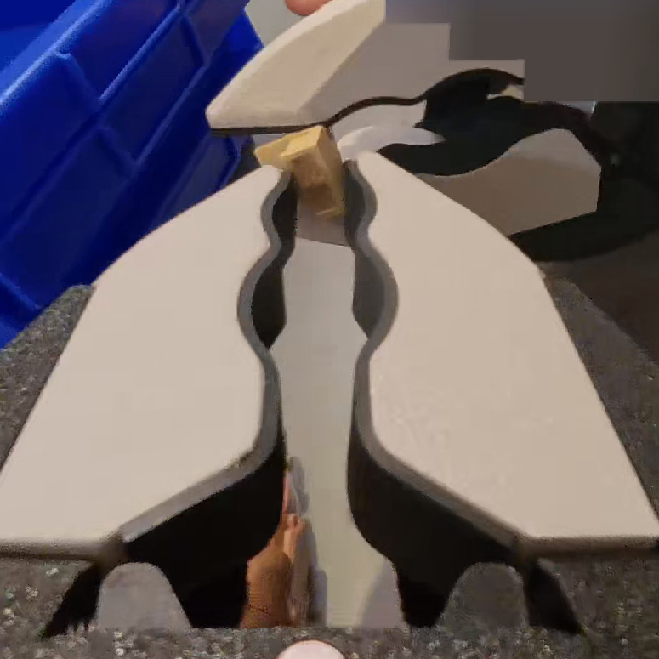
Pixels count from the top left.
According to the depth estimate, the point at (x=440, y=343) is 0.086 m from the camera.
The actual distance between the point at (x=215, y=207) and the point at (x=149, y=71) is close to 0.162 m.
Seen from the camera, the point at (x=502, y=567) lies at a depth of 0.065 m.
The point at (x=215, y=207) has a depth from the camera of 0.110 m.
